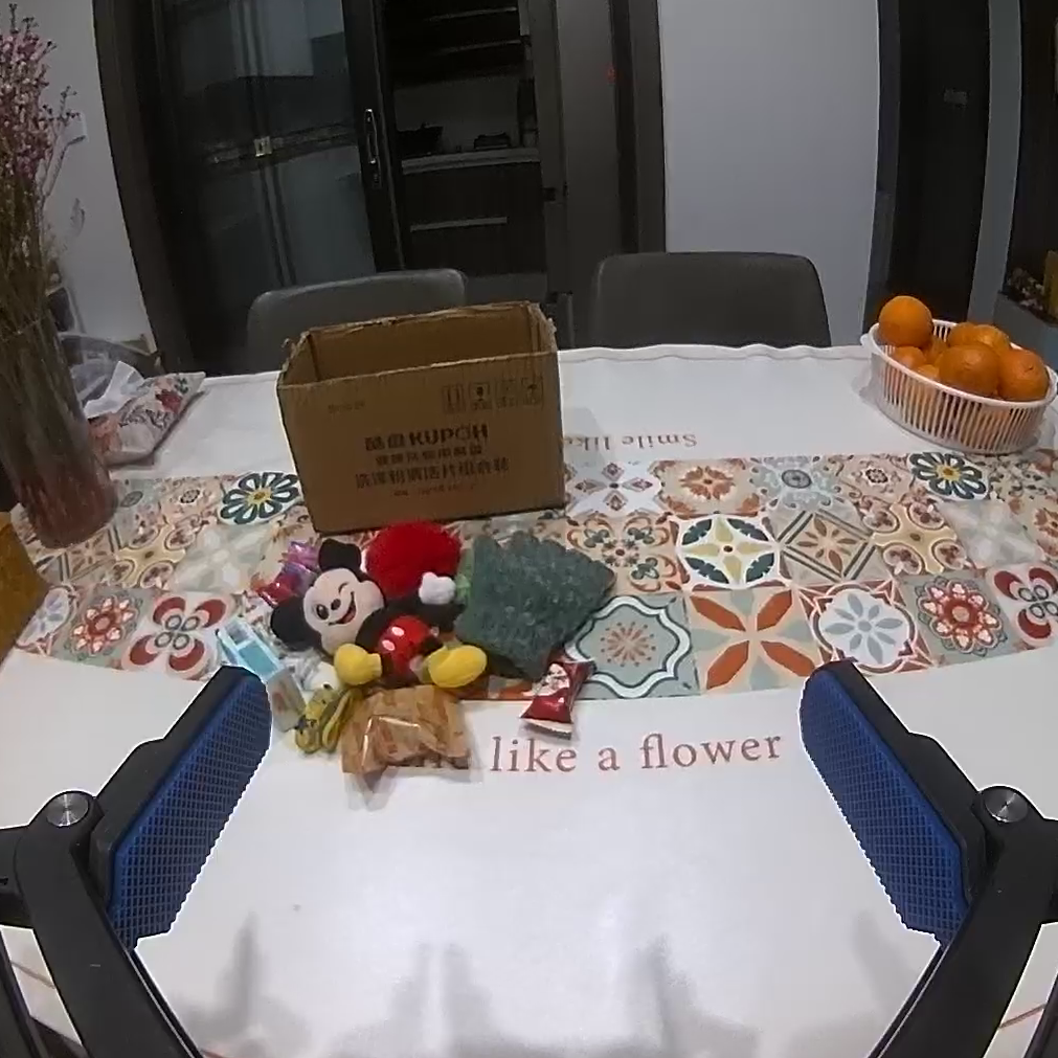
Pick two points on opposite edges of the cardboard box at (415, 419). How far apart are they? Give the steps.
Actual size ≈ 23.4 cm
Edges: (286, 436), (561, 401)
Size in pixels = sqrt((561 - 286)^2 + (436 - 401)^2) = 277 px
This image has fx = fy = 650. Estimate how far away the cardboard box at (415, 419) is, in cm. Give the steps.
Depth = focal length * actual size / size in pixels = 650 * 23.4 / 277 = 54.9 cm
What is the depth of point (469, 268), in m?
3.584
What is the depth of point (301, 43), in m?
1.407
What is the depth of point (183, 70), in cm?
143.0
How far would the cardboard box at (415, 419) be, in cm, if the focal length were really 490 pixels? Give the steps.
Depth = focal length * actual size / size in pixels = 490 * 23.4 / 277 = 41.4 cm
